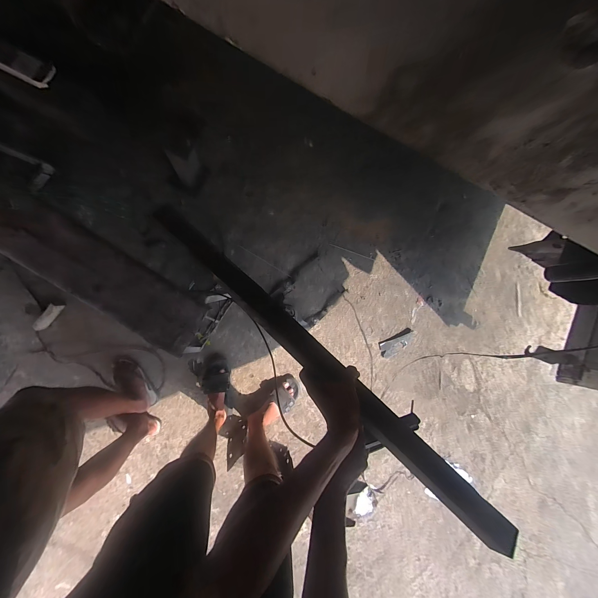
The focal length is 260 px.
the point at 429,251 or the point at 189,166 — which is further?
the point at 429,251

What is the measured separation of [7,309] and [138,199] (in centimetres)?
70.8

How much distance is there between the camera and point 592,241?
5.76 inches

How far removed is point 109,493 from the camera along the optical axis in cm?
111.8

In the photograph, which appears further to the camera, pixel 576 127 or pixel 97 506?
pixel 97 506

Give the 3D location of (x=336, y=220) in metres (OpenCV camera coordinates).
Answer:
(0.180, -0.372, 1.215)

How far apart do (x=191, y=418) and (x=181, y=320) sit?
668 mm

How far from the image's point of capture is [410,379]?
1.21 m

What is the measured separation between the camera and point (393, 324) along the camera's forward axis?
1.24m

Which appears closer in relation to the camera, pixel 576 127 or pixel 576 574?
pixel 576 127

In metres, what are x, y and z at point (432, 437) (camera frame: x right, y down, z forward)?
(0.622, 0.644, 1.190)

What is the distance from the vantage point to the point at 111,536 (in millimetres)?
479

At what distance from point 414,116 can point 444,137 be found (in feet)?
0.06

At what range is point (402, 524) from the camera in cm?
112.6

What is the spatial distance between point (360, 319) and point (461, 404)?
0.64 meters

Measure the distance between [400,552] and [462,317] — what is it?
110.5 cm

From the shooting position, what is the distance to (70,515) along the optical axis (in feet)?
3.71

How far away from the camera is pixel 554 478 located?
47.12 inches

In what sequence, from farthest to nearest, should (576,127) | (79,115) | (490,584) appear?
1. (490,584)
2. (79,115)
3. (576,127)

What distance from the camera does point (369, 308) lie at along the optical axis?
1230mm

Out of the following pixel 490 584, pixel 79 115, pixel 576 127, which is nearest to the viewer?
pixel 576 127

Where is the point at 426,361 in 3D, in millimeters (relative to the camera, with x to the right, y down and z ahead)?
(622, 306, 1244)

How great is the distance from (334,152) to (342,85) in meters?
1.25
